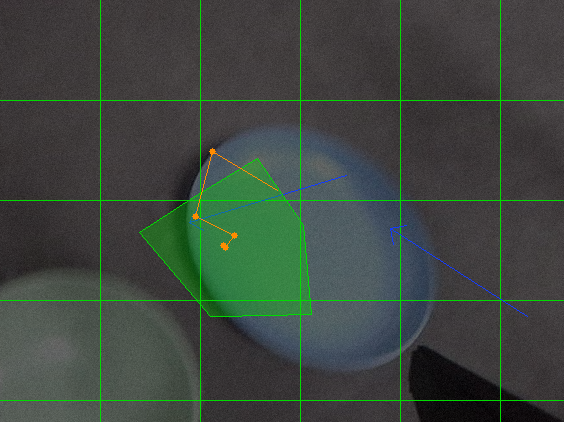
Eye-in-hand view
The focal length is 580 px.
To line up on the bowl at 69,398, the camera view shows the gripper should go down.
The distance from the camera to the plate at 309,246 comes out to 45 cm.
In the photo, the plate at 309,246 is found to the right of the gripper.
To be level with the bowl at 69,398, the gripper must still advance 18 cm.
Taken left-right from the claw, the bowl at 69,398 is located 8 cm to the left.
